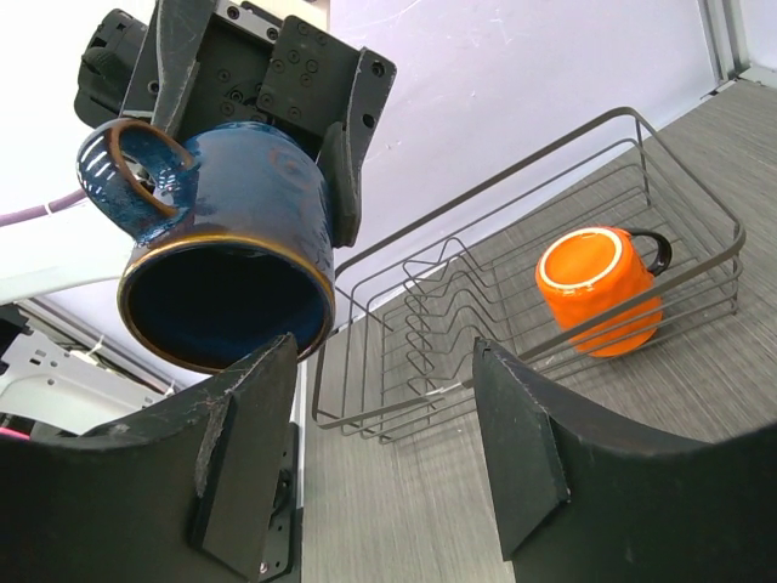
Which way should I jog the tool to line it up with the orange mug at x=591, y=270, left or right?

Right

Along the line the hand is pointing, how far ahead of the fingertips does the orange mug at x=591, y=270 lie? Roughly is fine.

18 cm

